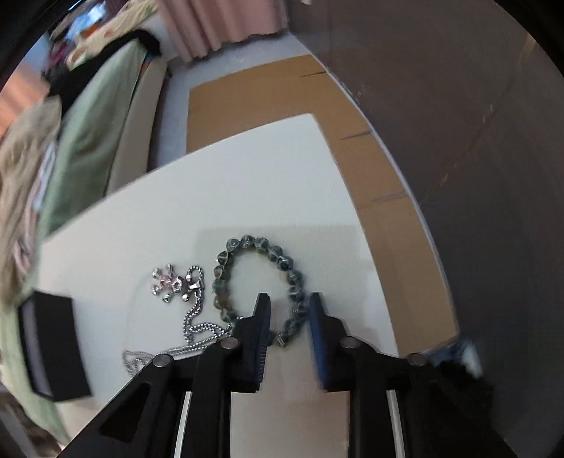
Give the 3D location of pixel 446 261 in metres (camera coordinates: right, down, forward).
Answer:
(0.442, 0.079, 0.482)

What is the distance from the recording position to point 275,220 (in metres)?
0.146

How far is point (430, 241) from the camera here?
0.533 m

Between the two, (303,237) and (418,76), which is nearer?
(303,237)

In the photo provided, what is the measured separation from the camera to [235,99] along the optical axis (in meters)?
0.855

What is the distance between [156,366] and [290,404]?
3.51 inches

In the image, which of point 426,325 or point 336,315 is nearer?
point 336,315

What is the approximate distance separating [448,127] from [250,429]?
568 mm

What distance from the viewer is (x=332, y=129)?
71.0 cm

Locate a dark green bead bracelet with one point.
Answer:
[247, 243]

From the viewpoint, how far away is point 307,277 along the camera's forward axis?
0.130 meters

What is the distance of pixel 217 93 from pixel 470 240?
1123 millimetres

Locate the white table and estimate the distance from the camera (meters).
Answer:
[211, 196], 0.163 meters

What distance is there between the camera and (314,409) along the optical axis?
4.01 inches

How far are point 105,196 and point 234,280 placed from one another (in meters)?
0.518

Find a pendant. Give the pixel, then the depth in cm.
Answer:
(174,284), 14.1 cm

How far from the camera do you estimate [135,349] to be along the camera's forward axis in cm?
13.3

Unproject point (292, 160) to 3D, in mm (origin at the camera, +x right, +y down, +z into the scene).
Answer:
(8, -50, 160)

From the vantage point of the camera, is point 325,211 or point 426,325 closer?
point 325,211

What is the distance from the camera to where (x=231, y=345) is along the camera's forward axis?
0.243ft
